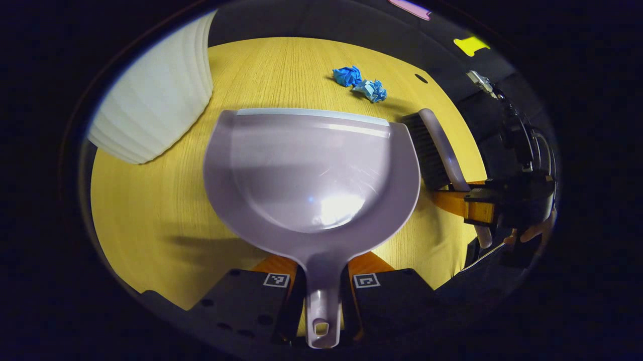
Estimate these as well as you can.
Please tell me the depth of pixel column 353, row 271 as seen from the camera.

8.7 cm

At what distance from the camera does pixel column 304, row 111 appear?

14.6 cm

Which is nearer to us in this shot, pixel column 322, row 277 or pixel column 359, row 241?

pixel column 322, row 277

How far into the scene is pixel column 194, row 130, counting from the camera?

13.3 cm

I want to know how far pixel column 201, row 268 is from the camera.

10.4 cm

Estimate how far pixel column 304, row 111 lies from pixel column 353, row 271 in the physical scene.

16.2 cm

Let me check the distance from pixel column 283, row 100 to pixel column 322, row 277.

20.8 cm

How far back from the lens is pixel column 283, row 100?

16.7 cm

